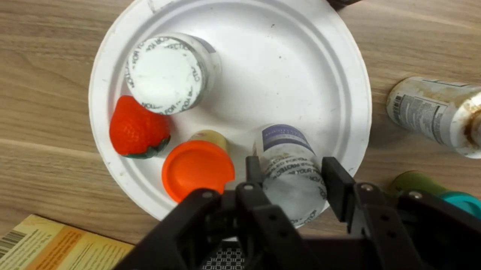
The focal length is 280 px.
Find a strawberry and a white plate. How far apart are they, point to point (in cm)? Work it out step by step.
Strawberry: pixel (139, 131), depth ≈ 18.9 cm
White plate: pixel (293, 83), depth ≈ 22.1 cm
Difference in the image plane ≈ 11.8 cm
Depth difference = 22.1 − 18.9 = 3.2 cm
Distance = √(difference in the image plane² + depth difference²) = √(11.8² + 3.2²) = 12.2 cm
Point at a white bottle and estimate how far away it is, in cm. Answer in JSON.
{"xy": [433, 105], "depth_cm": 17.2}
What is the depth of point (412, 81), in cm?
20.9
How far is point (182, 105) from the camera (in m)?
0.145
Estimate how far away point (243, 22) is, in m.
0.201
